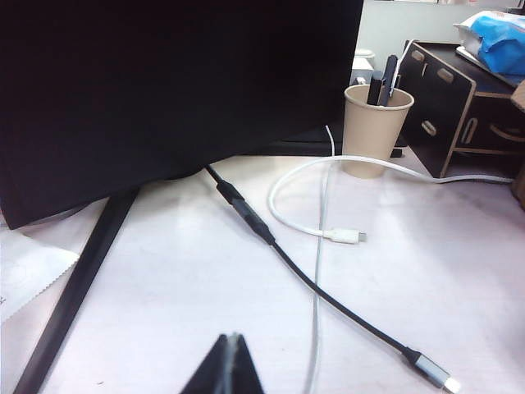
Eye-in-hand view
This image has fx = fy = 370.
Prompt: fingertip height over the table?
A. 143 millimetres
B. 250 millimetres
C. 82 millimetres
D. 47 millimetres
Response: A

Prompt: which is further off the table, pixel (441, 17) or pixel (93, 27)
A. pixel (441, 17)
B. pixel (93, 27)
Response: B

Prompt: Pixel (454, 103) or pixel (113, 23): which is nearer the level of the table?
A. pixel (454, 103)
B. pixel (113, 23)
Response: A

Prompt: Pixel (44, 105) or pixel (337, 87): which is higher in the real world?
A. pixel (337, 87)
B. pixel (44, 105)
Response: B

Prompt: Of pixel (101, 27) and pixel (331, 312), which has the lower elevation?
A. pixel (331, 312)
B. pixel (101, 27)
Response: A

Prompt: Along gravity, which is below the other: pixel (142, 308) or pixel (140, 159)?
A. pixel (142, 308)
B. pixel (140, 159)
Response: A

